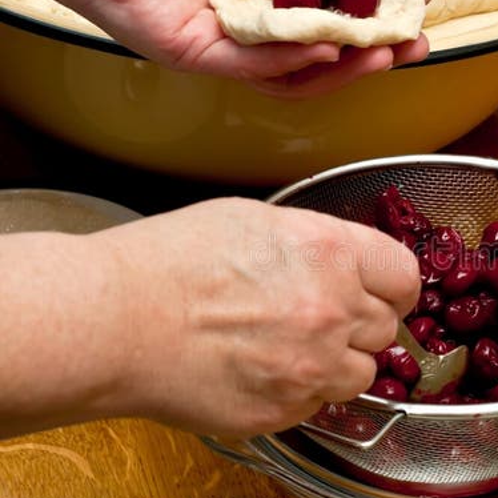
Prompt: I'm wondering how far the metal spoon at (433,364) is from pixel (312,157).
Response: Roughly 17.8 cm

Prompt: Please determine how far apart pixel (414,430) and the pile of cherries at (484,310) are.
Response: Roughly 6.8 cm

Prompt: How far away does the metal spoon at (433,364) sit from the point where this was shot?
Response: Roughly 93.7 cm

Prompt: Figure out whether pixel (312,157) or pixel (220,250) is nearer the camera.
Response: Pixel (220,250)

